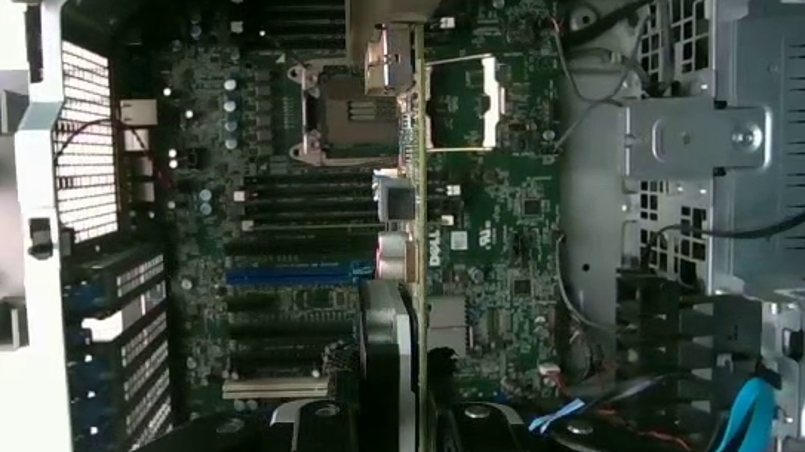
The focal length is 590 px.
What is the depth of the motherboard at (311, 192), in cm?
42.5
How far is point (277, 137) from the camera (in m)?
0.416
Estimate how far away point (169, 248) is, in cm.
42.0
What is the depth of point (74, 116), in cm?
32.4
